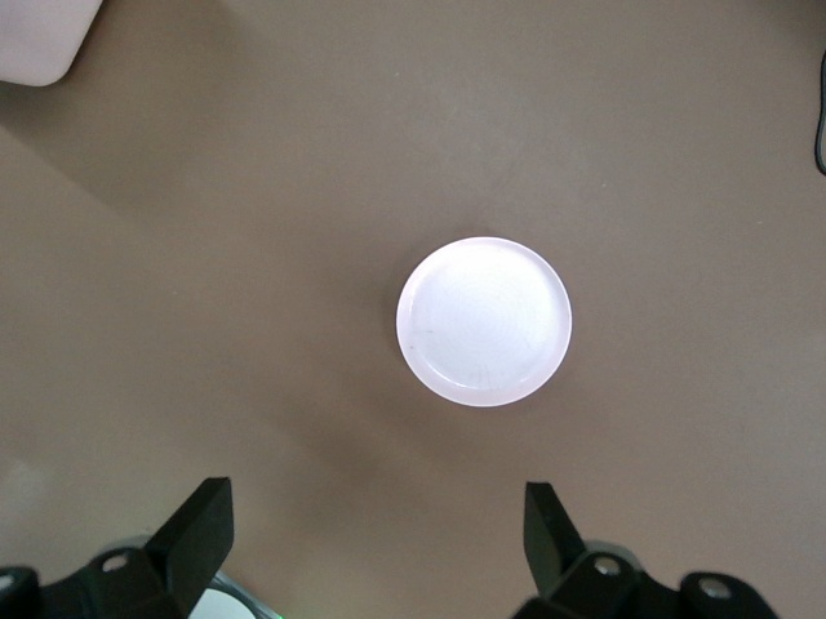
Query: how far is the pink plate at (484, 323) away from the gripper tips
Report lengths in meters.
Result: 0.396 m
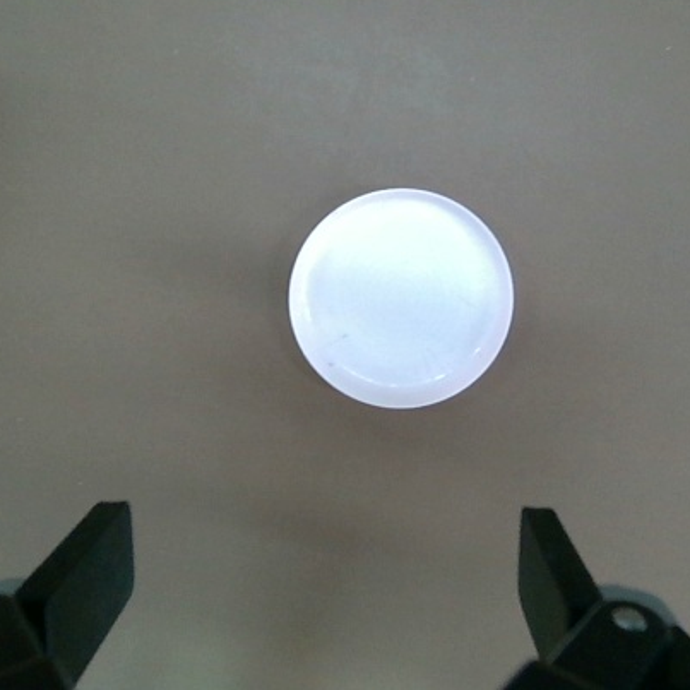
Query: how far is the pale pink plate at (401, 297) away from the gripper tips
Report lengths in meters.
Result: 0.404 m
